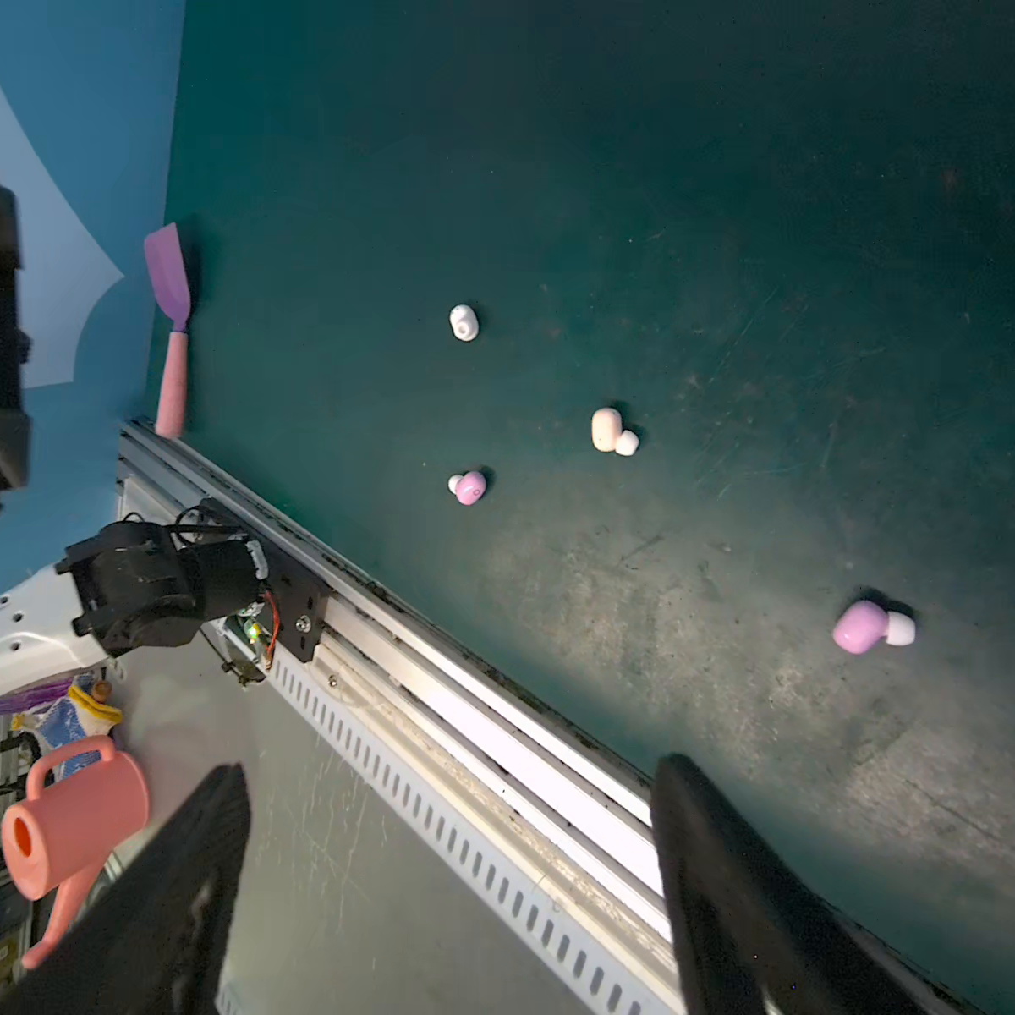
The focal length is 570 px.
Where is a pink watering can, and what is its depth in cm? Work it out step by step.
Location: (74, 819)
Edge pixels: (7, 808), (97, 874)
Span in the image = √((97 - 7)² + (874 - 808)²) = 112 px
Physical span ≈ 12.4 cm
Distance = focal length × physical span / span in the image = 570 × 12.4 / 112 = 63.1 cm
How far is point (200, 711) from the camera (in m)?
0.606
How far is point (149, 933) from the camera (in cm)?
6.8
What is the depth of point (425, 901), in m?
0.407
